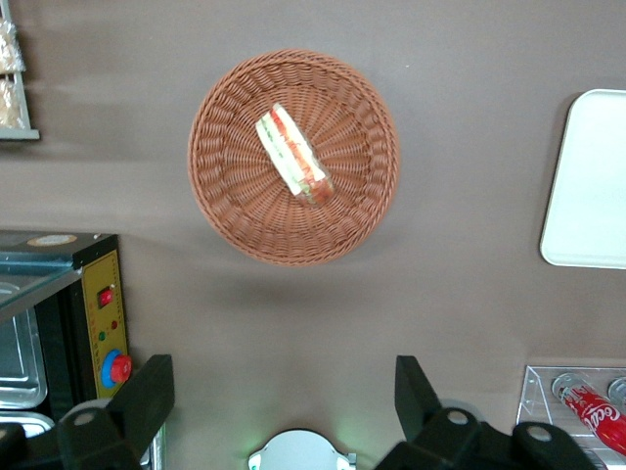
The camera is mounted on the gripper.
Checking: how far is the reddish-brown wicker basket located at [222, 200] from my camera right now? Use inches. Format: JSON
=> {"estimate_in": 22.4}
the reddish-brown wicker basket located at [222, 200] broader than 4.8 inches
Format: JSON
=> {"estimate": true}
